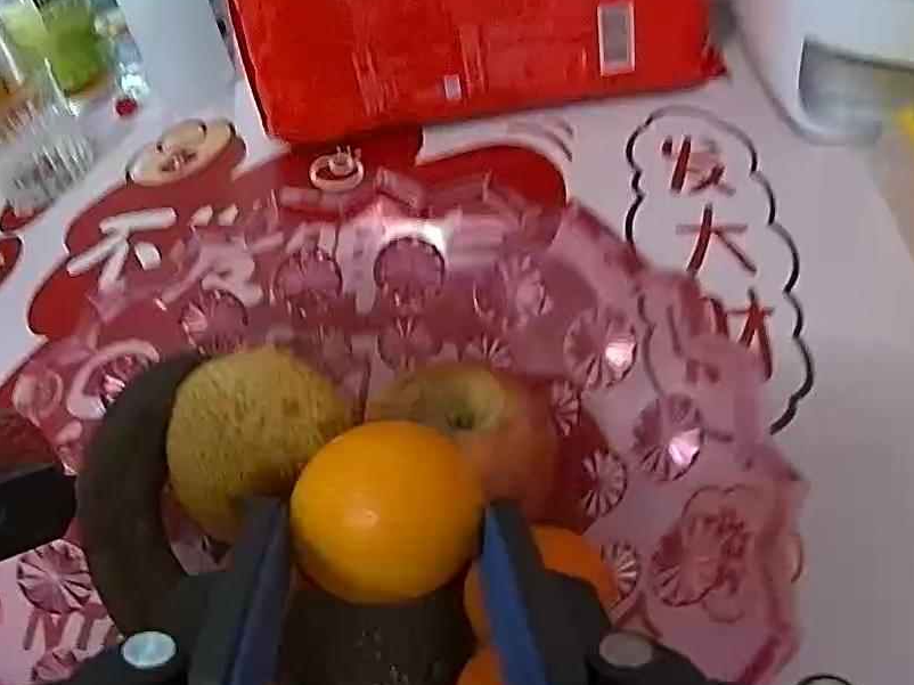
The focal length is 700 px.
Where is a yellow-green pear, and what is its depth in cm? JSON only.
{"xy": [244, 429], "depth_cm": 21.2}
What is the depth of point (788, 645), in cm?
14.0
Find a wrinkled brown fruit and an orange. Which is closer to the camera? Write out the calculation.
Wrinkled brown fruit: pixel (3, 447), depth ≈ 16.4 cm
Orange: pixel (386, 508), depth ≈ 10.9 cm
Depths: 10.9 < 16.4
Answer: orange
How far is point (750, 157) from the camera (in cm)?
34.6
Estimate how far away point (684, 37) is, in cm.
36.1
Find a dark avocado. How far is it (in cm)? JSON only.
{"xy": [374, 673], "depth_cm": 17.5}
